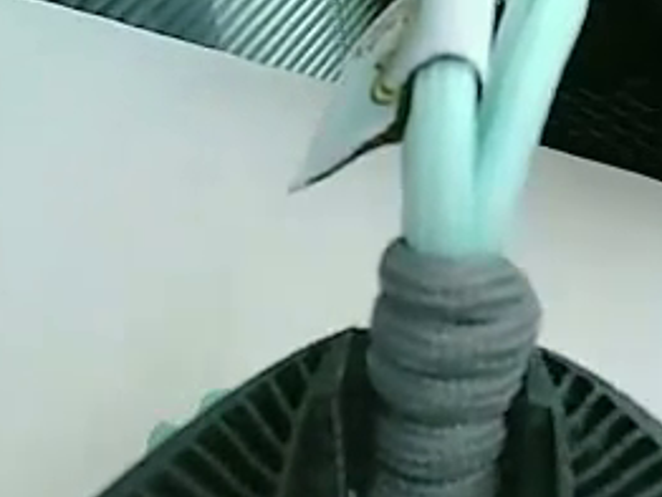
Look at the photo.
Of the pair the surface at (251, 301) and the grey wrap at pixel (448, 452), the one farther out is the surface at (251, 301).
The grey wrap at pixel (448, 452) and the surface at (29, 205) are 45.5 cm apart.
The distance from the camera to the surface at (276, 137) exceeds that to the surface at (109, 397) by 8.7 cm.
Given the surface at (26, 473) and the surface at (218, 162), the farther one from the lens is the surface at (218, 162).
